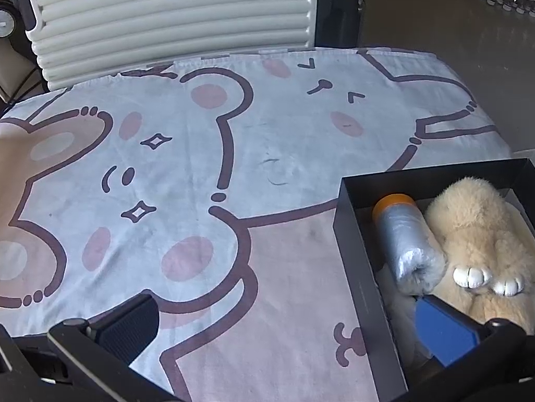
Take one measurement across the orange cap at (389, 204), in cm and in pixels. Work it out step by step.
Actual size ≈ 3.6 cm
Opposite edges: (372, 212), (409, 196)
Size in pixels = √((409 − 372)² + (212 − 196)²) = 40 px
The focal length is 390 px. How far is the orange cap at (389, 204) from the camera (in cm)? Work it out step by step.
Depth = focal length × actual size / size in pixels = 390 × 3.6 / 40 = 35.1 cm
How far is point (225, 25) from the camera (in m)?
0.501
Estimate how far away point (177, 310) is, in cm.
31.6
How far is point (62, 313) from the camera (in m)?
0.309
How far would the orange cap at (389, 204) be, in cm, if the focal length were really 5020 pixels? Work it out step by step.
Depth = focal length × actual size / size in pixels = 5020 × 3.6 / 40 = 451.8 cm
